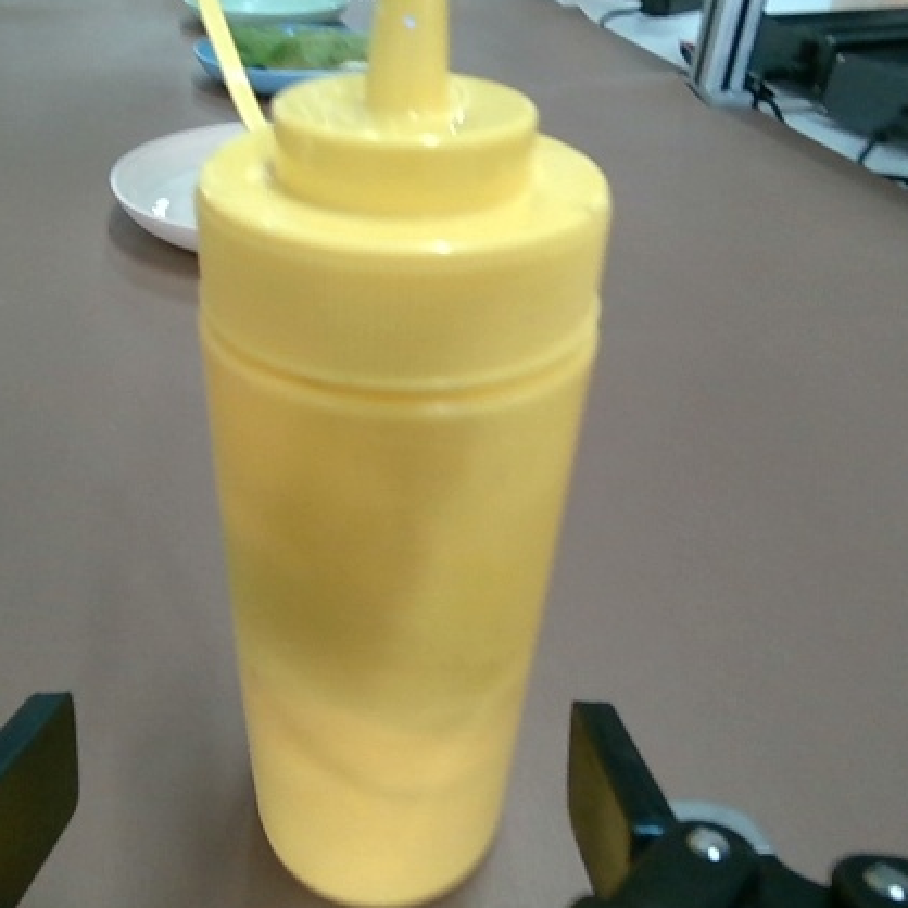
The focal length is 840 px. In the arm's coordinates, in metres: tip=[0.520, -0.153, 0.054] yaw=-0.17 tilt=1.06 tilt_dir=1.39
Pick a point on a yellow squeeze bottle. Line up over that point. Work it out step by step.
Yellow squeeze bottle: pixel (402, 478)
Going straight down, the gripper lands at: (330, 720)
Gap right in the image ≈ 0.012 m
Gap up in the image ≈ -0.008 m, ignoring height (the point only appears above the landing spot because of the viewpoint)
Image right, in the arm's axes = (cos(yaw), sin(yaw)) = (cos(-0.17), sin(-0.17)) = (0.986, -0.169)
Image up, in the arm's axes = (-sin(yaw), cos(yaw)) = (0.169, 0.986)
Move = gap right × image right + gap up × image up = 0.012 × (0.986, -0.169) + (-0.008) × (0.169, 0.986) = (0.010, -0.010) m
Goal = tip + move = (0.520, -0.153) + (0.010, -0.010) = (0.530, -0.163) m
Distance to move = √(0.010² + (-0.010)²) = 0.014 m
Lined up already (within 0.02 m)? 0.014 < 0.02, so yes
